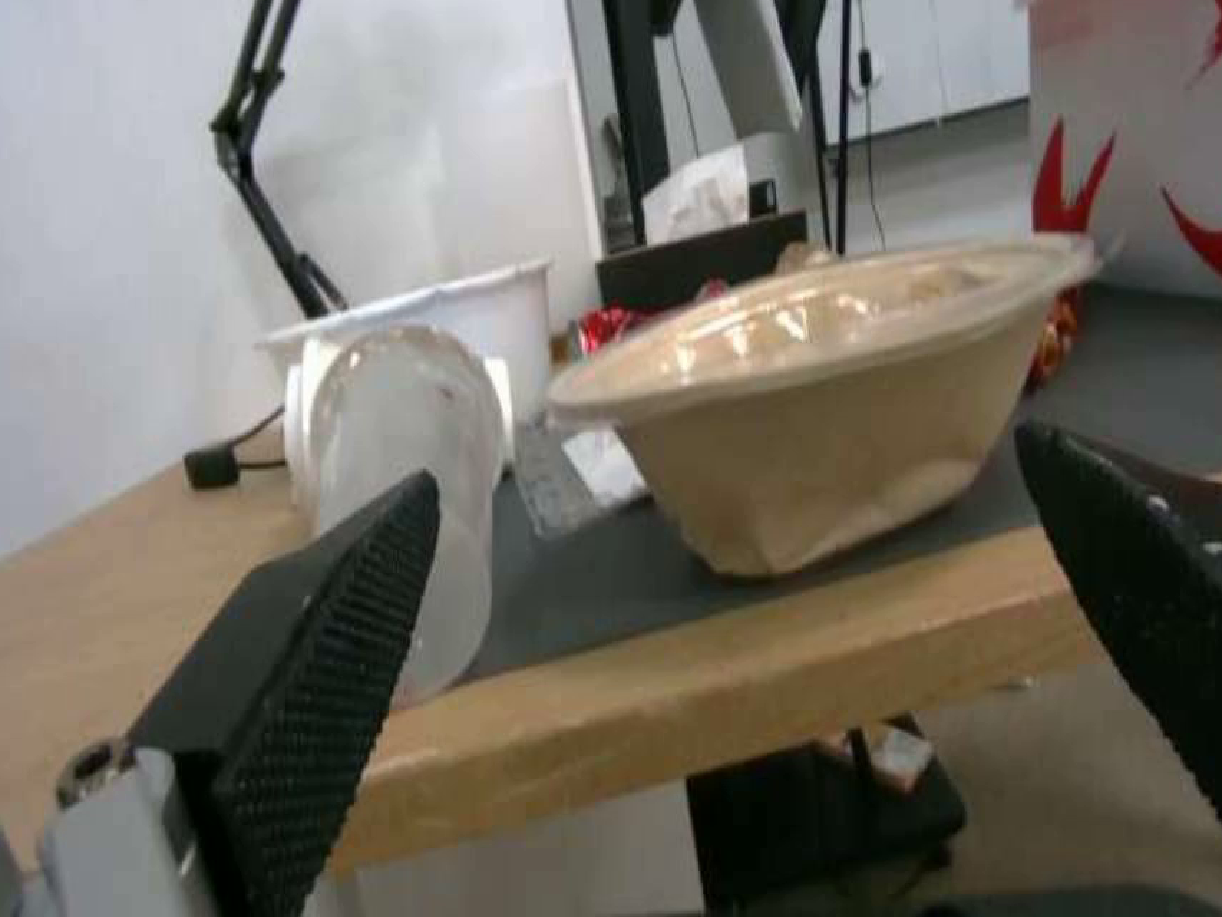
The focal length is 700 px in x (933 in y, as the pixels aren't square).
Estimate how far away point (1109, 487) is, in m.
0.10
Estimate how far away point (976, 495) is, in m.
0.27
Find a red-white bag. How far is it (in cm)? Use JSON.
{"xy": [1192, 3], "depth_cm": 39.1}
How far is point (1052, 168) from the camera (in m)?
0.53
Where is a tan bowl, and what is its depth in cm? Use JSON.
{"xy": [815, 405], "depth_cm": 21.1}
